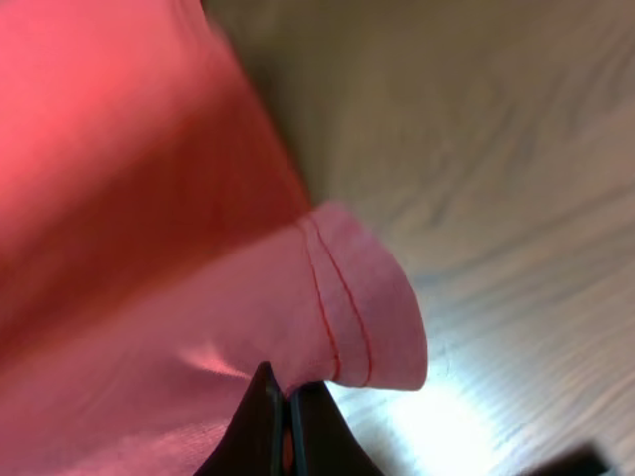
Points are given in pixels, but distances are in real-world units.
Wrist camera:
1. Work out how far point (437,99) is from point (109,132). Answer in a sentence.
Measured point to point, point (437,99) and point (109,132) are 236 millimetres apart.
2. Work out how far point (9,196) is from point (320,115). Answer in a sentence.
Measured point to point, point (9,196) and point (320,115) are 244 millimetres apart.
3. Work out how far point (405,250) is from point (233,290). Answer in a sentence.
Measured point to point, point (405,250) and point (233,290) are 130 millimetres apart.
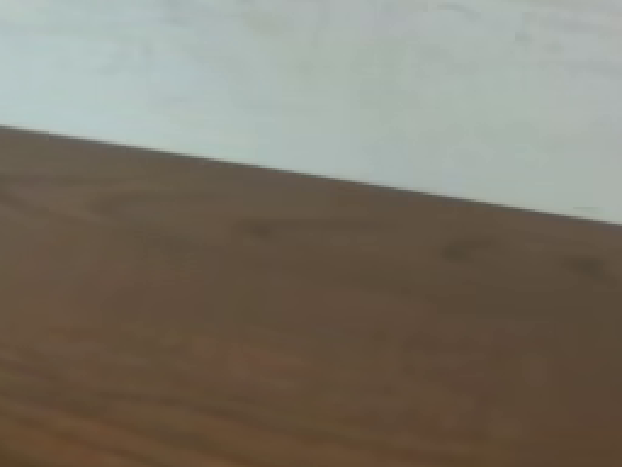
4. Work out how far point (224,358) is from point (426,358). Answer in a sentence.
Measured point to point, point (224,358) and point (426,358) are 107 millimetres apart.
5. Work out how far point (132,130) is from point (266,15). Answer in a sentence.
Measured point to point, point (132,130) and point (266,15) are 144 millimetres apart.
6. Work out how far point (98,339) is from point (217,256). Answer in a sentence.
Measured point to point, point (98,339) and point (217,256) are 110 millimetres apart.
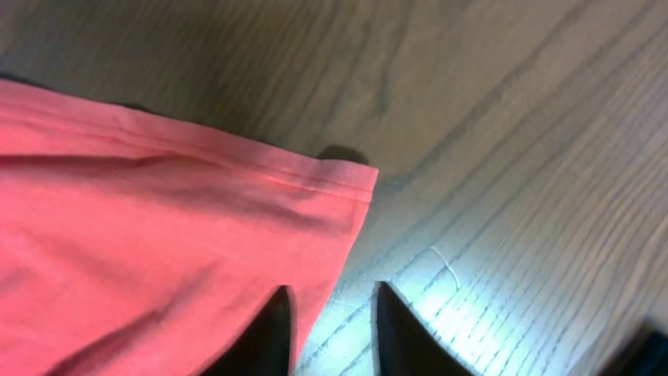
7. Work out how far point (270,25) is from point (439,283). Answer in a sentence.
Measured point to point, point (270,25) and point (439,283) are 171 millimetres apart.
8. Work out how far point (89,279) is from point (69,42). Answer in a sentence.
Measured point to point, point (89,279) and point (69,42) are 125 millimetres apart.
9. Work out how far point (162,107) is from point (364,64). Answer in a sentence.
Measured point to point, point (162,107) and point (364,64) are 112 millimetres apart.
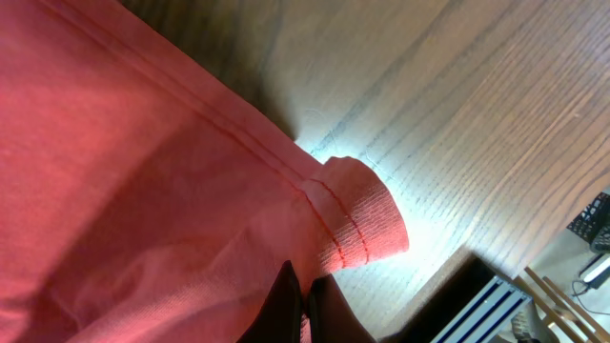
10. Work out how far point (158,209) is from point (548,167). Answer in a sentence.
Measured point to point, point (158,209) and point (548,167) are 265 millimetres apart.
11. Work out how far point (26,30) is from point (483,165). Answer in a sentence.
Measured point to point, point (26,30) and point (483,165) are 255 millimetres apart.
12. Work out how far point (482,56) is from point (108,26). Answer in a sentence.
Measured point to point, point (482,56) and point (108,26) are 192 millimetres apart.
